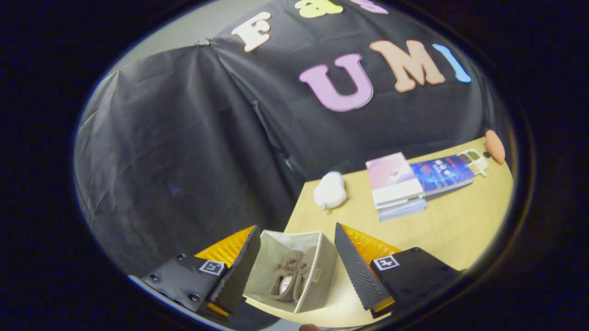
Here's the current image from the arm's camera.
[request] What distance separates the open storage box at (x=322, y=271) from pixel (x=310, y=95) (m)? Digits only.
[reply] 0.753
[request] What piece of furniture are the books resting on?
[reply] Table
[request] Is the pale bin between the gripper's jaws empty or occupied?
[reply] Occupied
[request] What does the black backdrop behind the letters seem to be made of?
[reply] Fabric or cloth
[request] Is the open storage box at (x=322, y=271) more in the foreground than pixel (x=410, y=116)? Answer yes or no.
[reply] Yes.
